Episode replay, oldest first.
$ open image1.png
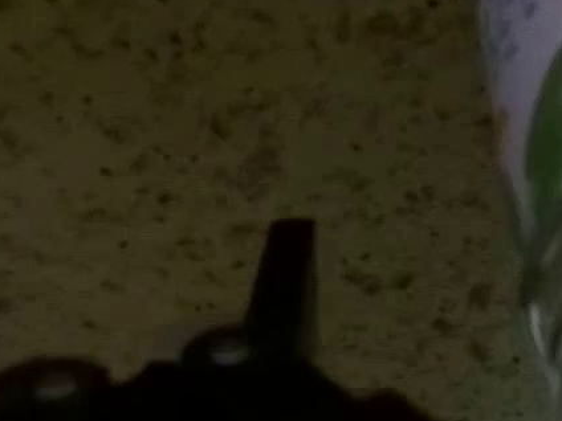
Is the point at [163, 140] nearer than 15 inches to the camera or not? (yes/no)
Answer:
Yes
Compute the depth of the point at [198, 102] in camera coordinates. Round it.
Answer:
About 8 inches
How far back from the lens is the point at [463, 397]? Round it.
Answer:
About 10 inches
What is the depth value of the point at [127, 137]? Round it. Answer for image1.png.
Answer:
About 8 inches
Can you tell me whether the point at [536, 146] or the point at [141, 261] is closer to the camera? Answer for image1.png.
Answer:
The point at [536, 146]
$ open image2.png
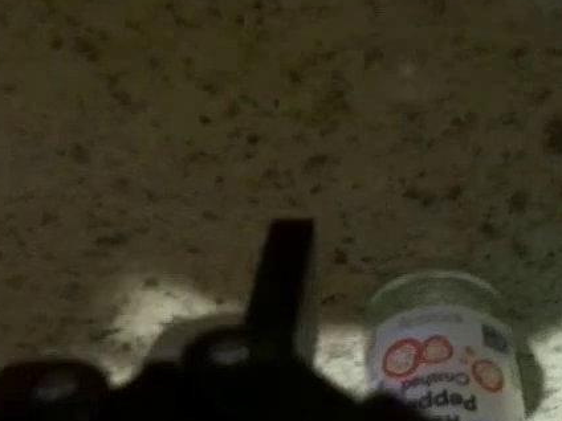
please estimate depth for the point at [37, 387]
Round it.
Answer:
About 4 inches
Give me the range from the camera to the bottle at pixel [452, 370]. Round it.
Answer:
About 11 inches
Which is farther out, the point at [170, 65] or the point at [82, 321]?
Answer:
The point at [82, 321]
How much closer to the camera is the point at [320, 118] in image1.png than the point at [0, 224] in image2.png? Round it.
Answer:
3 inches
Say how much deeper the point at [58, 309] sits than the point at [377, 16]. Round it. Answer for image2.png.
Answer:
About 3 inches
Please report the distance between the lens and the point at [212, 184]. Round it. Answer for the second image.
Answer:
About 11 inches
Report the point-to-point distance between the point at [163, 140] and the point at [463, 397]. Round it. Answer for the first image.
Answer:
About 4 inches
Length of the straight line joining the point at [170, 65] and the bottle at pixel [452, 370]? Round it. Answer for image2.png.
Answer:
About 4 inches
